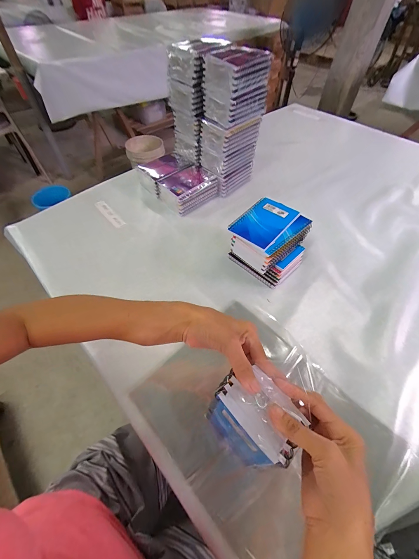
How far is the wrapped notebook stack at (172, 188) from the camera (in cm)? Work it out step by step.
Endpoints: (141, 164), (200, 206)
Actual span ≈ 20.6 cm
Span in pixels = √((200 - 141)² + (206 - 164)²) = 72 px
Focal length ≈ 240 px
Depth = focal length × actual span / span in pixels = 240 × 20.6 / 72 = 68.7 cm
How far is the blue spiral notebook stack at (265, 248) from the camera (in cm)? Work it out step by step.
Endpoints: (235, 219), (298, 265)
Actual span ≈ 16.1 cm
Span in pixels = √((298 - 235)² + (265 - 219)²) = 78 px
Depth = focal length × actual span / span in pixels = 240 × 16.1 / 78 = 49.5 cm
